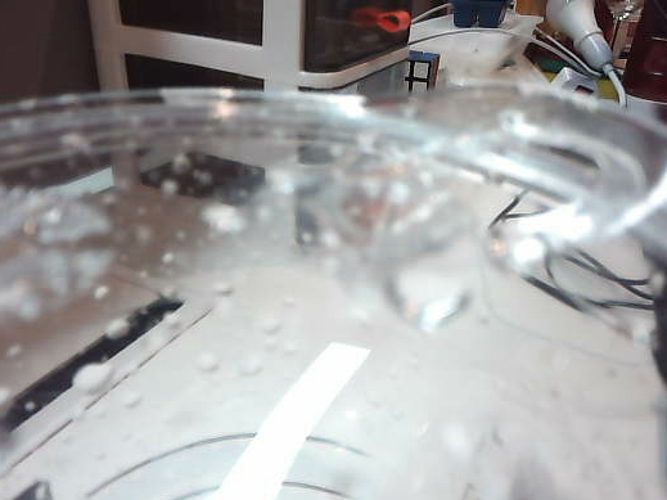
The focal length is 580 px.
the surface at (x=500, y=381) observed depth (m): 0.259
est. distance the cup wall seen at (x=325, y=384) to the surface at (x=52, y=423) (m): 0.108
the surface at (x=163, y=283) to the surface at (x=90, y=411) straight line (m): 0.093
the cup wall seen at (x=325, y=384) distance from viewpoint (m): 0.250
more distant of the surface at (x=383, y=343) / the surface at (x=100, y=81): surface at (x=100, y=81)
